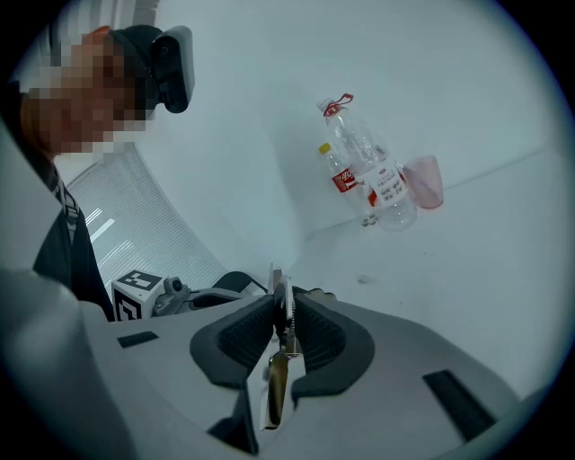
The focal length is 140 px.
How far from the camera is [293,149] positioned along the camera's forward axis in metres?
0.400

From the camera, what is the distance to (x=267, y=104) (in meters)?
0.319

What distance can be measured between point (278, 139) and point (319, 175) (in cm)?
17.8

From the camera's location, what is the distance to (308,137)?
348mm

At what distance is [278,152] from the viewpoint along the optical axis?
0.435 m

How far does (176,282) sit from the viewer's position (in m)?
0.169

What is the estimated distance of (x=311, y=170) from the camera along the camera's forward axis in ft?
1.396

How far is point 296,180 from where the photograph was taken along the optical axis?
48.1 centimetres

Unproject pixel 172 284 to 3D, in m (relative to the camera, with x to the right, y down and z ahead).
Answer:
(-0.172, 0.083, 0.160)

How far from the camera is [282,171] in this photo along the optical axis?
486 mm

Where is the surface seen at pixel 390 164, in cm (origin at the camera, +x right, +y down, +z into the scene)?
(20.4, -12.7, 21.6)

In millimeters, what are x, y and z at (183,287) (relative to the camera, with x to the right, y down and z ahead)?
(-165, 93, 176)

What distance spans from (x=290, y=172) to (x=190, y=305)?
47.3cm

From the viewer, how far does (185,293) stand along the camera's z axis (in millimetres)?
169
